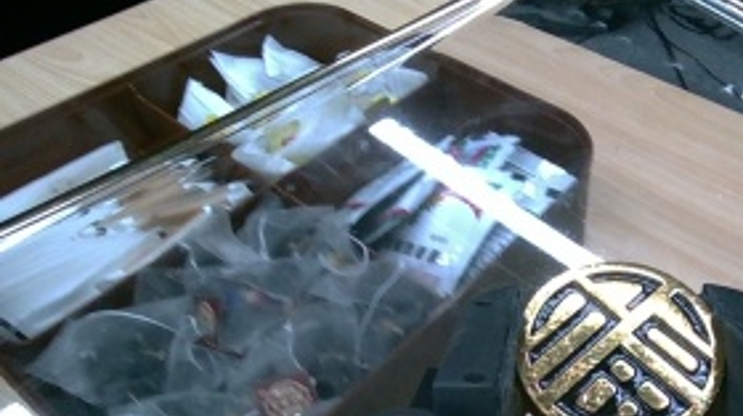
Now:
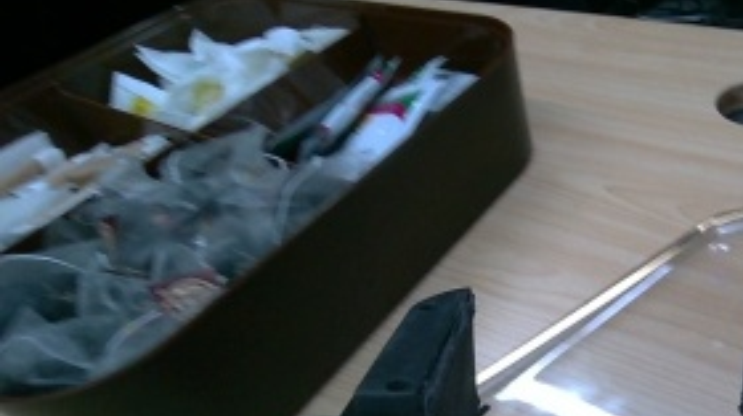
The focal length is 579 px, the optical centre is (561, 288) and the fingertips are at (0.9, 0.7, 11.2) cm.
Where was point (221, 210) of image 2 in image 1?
[310, 299]
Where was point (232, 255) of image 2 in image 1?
[319, 351]
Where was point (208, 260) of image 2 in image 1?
[298, 357]
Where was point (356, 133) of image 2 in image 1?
[430, 211]
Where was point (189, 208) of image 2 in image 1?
[285, 301]
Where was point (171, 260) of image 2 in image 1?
[269, 359]
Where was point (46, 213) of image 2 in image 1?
[138, 260]
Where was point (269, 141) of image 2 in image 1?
[351, 217]
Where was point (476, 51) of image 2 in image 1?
[549, 128]
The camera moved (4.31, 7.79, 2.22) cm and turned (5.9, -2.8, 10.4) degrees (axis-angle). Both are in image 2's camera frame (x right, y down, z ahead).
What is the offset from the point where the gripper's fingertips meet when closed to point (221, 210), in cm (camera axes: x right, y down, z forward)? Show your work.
Same point in image 1: (310, 299)
Lens distortion: small
Without the rotation = (310, 299) rotated by (-5.9, 2.8, -10.4) degrees = (352, 400)
Disparity in y = 400 - 210 = 190 px
Pixels from centre = 400 - 288 = 112 px
Depth = (focal length * move down - pixels from centre * move ahead) / disparity = (579 * 7.79 - 112 * 2.22) / 190 = (4510.41 - 248.64) / 190 = 4261.77 / 190 = 22.4 cm
Right of the camera = (x - centre x) * depth / focal length = (221 - 561) * 22.4 / 579 = -13.2 cm
Down from the camera = (y - centre y) * depth / focal length = (210 - 288) * 22.4 / 579 = -3.0 cm
Offset = (right, down, depth) - fingertips = (-13.2, -3.0, 22.4) - (0.9, 0.7, 11.2) = (-14.1, -3.7, 11.2) cm
Would closing now pinch that exact spot? no
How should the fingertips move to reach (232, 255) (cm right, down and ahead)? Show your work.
Same point in image 1: (319, 351)
Lens distortion: small
Without the rotation = (319, 351) rotated by (-5.9, 2.8, -10.4) degrees = (368, 451)
Disparity in y = 451 - 255 = 196 px
Pixels from centre = 451 - 288 = 163 px
Depth = (focal length * move down - pixels from centre * move ahead) / disparity = (579 * 7.79 - 163 * 2.22) / 196 = (4510.41 - 361.86) / 196 = 4148.55 / 196 = 21.2 cm
Right of the camera ≈ -12.2 cm
Down from the camera ≈ -1.2 cm
Offset = (right, down, depth) - fingertips = (-12.2, -1.2, 21.2) - (0.9, 0.7, 11.2) = (-13.1, -1.9, 10.0) cm
Would closing now pinch that exact spot? no
